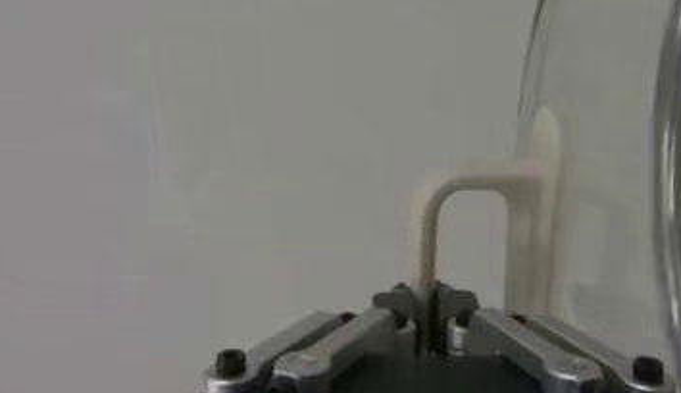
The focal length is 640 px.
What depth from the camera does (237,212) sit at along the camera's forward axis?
0.513 metres

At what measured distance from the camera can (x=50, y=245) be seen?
533 millimetres

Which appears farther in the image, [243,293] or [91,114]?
[243,293]

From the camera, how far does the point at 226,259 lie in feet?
1.725

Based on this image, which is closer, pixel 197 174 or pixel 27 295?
pixel 197 174

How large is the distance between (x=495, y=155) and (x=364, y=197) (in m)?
0.108

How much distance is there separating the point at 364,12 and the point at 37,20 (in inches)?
9.61

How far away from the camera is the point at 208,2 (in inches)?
18.30

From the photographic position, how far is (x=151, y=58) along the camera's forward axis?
480 mm

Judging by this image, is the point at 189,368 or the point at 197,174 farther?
the point at 189,368

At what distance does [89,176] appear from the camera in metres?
0.513

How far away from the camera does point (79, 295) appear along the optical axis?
54.4 centimetres

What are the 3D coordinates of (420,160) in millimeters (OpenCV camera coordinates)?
(63, -28, 490)

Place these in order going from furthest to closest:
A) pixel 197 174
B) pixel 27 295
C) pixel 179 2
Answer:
pixel 27 295 > pixel 197 174 > pixel 179 2

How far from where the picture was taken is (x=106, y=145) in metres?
0.503

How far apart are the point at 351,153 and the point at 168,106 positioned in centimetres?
14.3

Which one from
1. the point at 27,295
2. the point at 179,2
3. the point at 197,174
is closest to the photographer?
the point at 179,2

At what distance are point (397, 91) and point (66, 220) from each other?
0.927ft

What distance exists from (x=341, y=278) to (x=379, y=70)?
17.3 cm

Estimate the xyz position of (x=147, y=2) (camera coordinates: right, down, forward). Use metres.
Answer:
(-0.142, -0.143, 0.469)

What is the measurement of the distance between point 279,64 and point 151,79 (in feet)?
0.323

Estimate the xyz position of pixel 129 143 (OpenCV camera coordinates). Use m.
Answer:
(-0.161, -0.042, 0.501)

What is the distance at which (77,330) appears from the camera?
1.819 feet
